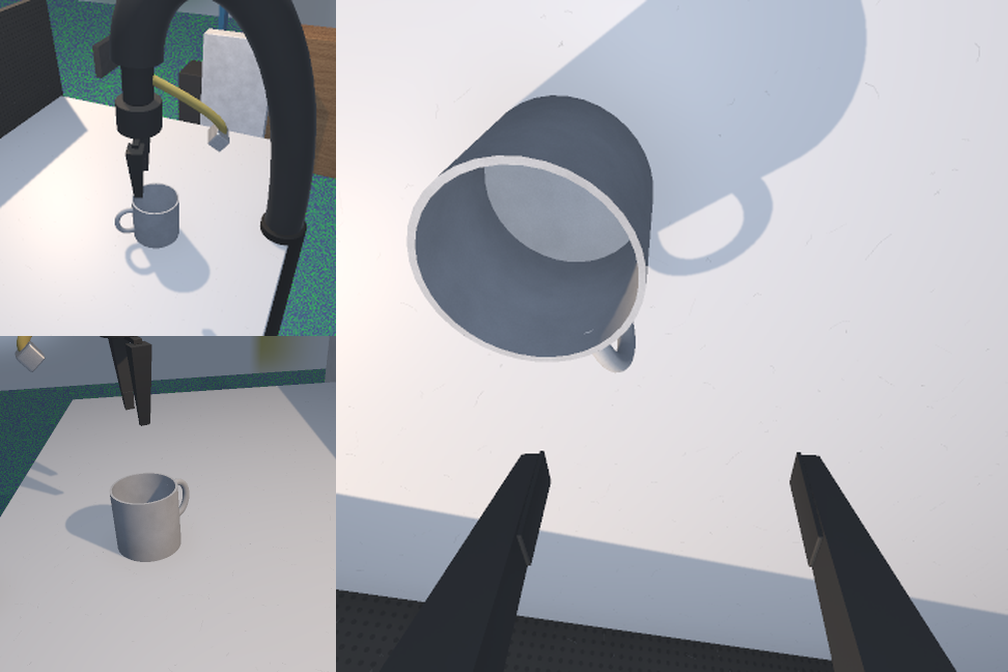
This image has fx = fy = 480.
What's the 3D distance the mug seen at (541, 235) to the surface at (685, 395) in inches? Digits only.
6.1
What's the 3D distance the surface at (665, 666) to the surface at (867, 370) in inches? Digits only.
19.1
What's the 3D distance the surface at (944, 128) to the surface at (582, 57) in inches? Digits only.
7.1
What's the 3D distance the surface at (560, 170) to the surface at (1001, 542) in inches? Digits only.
21.8
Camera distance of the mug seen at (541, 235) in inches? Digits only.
10.8
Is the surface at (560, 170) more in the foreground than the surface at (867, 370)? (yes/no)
yes
